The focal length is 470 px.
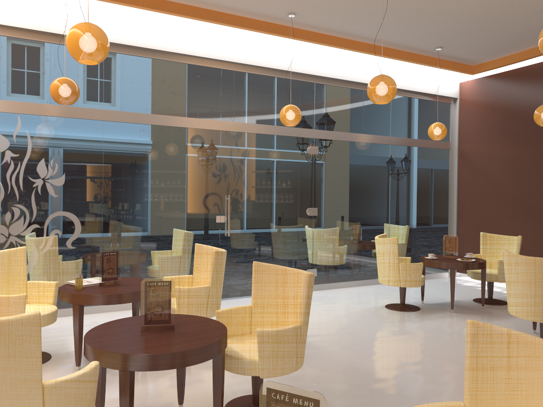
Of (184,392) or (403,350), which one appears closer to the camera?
(184,392)

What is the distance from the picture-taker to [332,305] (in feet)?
21.9

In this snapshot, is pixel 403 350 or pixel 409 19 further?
pixel 409 19

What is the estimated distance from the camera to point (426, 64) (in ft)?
26.8

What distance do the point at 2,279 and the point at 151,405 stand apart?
212 centimetres

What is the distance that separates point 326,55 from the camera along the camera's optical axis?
7651 mm

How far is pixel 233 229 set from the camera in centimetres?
700

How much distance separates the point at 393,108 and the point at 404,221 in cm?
207

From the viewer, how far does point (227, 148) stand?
694cm

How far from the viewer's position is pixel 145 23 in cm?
624

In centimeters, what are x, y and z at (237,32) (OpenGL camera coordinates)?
(-49, 244, -669)

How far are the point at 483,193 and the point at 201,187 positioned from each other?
5278mm

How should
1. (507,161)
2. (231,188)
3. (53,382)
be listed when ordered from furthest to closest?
(507,161) > (231,188) > (53,382)

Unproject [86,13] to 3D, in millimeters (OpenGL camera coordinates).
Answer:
(-2315, 2381, -5890)

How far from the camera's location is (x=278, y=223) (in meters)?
7.37

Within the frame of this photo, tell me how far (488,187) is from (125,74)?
6.50m

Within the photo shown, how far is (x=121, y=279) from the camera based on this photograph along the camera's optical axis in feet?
15.7

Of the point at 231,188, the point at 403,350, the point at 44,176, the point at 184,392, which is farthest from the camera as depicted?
the point at 231,188

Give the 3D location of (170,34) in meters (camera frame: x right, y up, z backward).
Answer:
(-1.38, 2.30, -6.41)

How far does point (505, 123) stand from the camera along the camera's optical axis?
27.2ft

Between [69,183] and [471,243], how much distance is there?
707cm

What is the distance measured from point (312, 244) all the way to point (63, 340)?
4.02 m

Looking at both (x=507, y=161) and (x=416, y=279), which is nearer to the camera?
(x=416, y=279)
